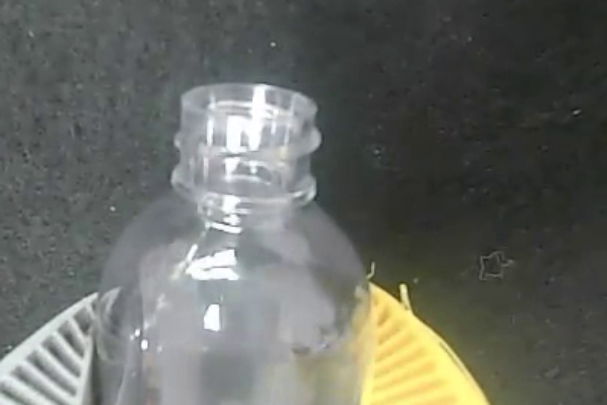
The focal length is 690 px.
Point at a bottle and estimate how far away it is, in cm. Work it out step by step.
Pixel: (235, 337)
Opposite edges: (96, 334), (370, 334)
Apparent size = 370 − 96 = 274 px
Real size ≈ 4.3 cm
Depth = focal length × real size / apparent size = 690 × 4.3 / 274 = 10.8 cm
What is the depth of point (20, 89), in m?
0.130
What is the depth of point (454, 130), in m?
0.129
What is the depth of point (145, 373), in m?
0.103
